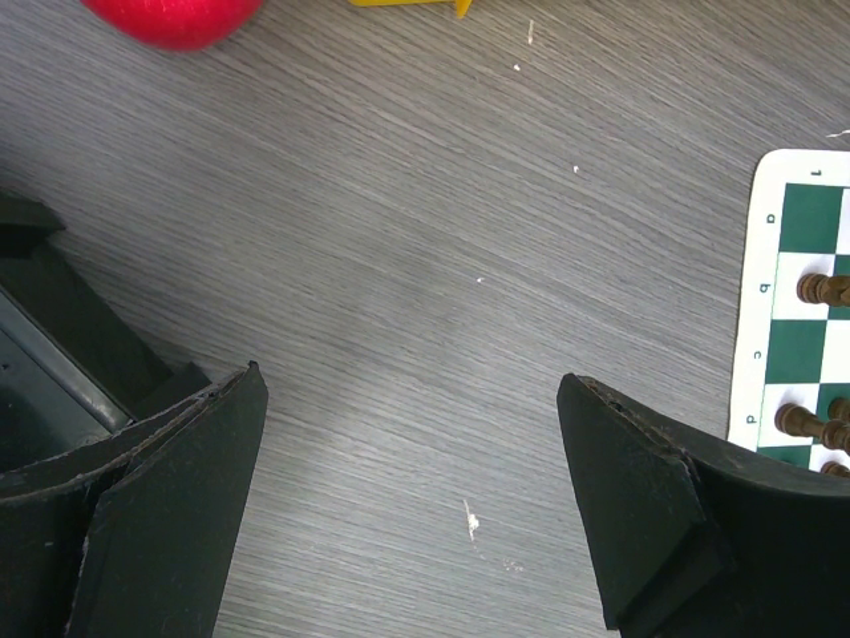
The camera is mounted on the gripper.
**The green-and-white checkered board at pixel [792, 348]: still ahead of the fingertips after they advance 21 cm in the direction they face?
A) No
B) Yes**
A

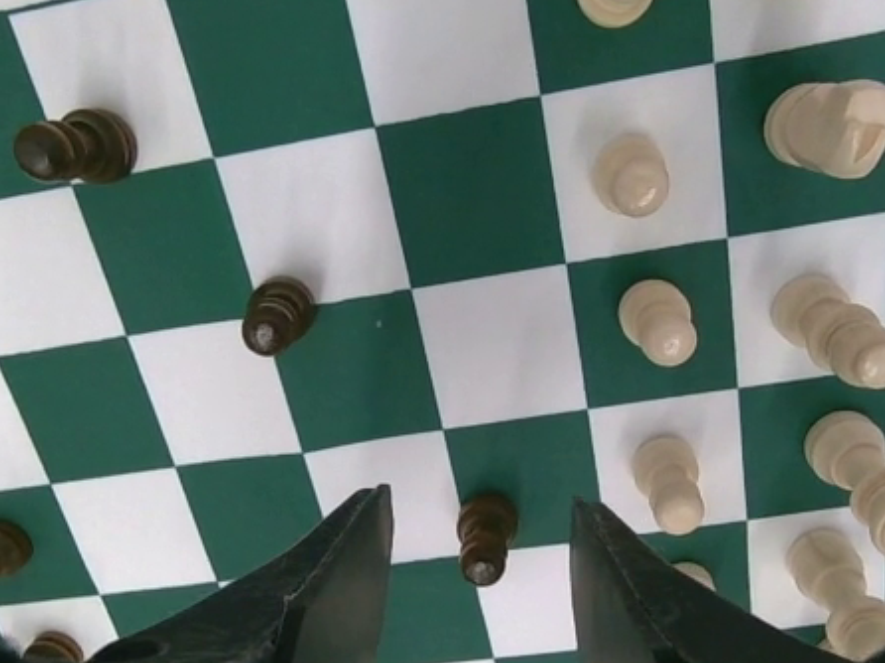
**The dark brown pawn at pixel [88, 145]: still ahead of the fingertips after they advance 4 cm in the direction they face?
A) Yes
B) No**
A

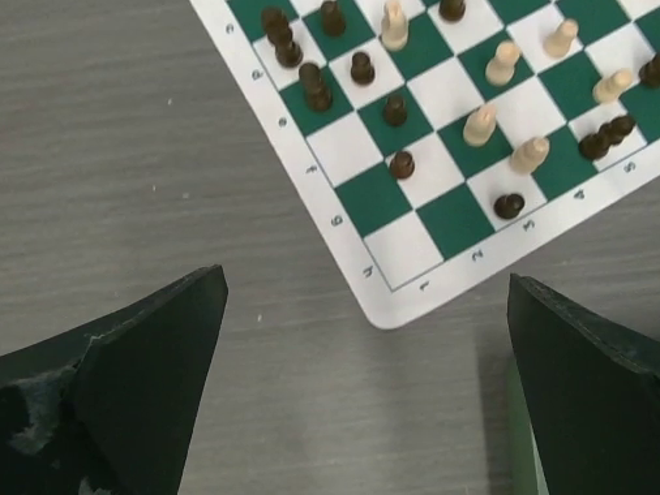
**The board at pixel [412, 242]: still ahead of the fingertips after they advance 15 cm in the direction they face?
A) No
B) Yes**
A

